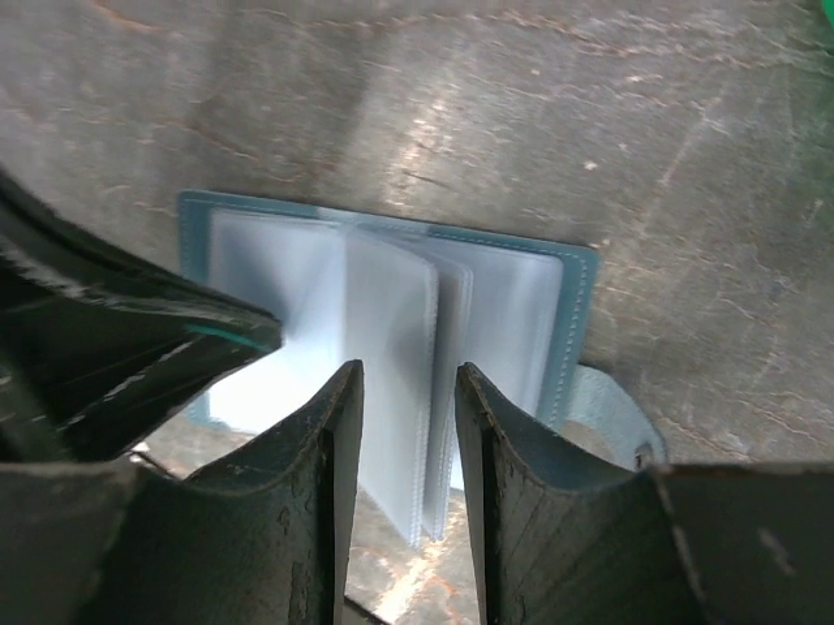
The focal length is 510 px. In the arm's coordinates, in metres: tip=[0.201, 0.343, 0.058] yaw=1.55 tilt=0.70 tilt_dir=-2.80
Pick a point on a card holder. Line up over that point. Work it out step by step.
Card holder: pixel (391, 313)
Where the gripper would land: (418, 362)
Offset right in the image ≈ -0.012 m
Offset up in the image ≈ 0.013 m
Image right, in the arm's axes = (cos(yaw), sin(yaw)) = (cos(1.55), sin(1.55)) = (0.021, 1.000)
Image up, in the arm's axes = (-sin(yaw), cos(yaw)) = (-1.000, 0.021)
Move = offset right × image right + offset up × image up = -0.012 × (0.021, 1.000) + 0.013 × (-1.000, 0.021) = (-0.013, -0.012) m
Target = tip + move = (0.201, 0.343) + (-0.013, -0.012) = (0.188, 0.331) m
Length of the move = √((-0.013)² + (-0.012)²) = 0.018 m
Already lined up (within 0.02 m)? 0.018 < 0.02, so yes
